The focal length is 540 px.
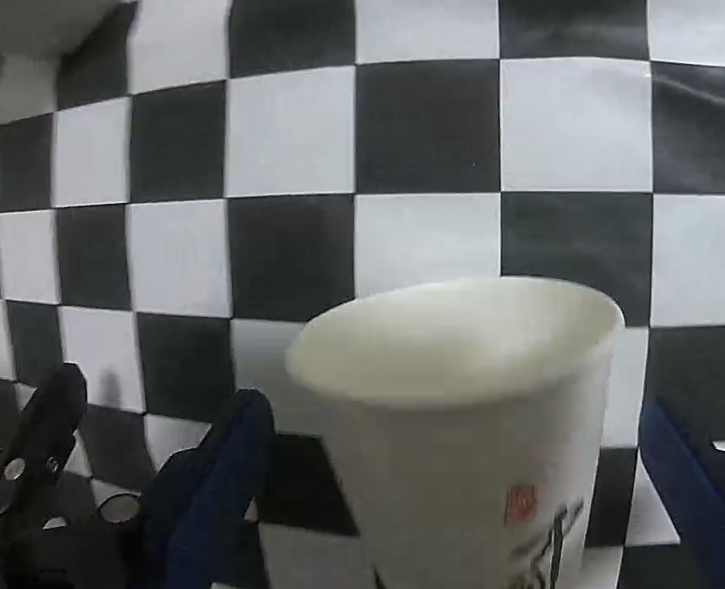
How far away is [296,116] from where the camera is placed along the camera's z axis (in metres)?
0.163

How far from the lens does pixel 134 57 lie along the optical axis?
0.177 m

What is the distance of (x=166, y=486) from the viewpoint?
0.086 metres

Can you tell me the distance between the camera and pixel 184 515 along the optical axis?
3.14 inches

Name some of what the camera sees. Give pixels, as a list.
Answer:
- white paper cup (485, 448)

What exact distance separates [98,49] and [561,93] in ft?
0.571

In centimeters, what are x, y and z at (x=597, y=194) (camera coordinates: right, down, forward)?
(6.7, -2.8, 14.2)

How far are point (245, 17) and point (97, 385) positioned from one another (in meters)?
0.153

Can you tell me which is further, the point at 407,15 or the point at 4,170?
the point at 4,170

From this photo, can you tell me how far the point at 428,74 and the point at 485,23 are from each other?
0.023 meters

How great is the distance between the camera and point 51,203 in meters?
0.198

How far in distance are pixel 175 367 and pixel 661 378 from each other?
0.166 m

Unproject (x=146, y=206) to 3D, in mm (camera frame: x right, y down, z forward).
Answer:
(-79, -30, 184)

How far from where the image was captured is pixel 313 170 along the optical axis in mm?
164

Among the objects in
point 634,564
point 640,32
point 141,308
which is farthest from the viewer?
point 141,308

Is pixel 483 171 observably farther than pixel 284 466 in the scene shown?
No

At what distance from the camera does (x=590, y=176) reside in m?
0.141

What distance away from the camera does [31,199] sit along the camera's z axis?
7.94 inches
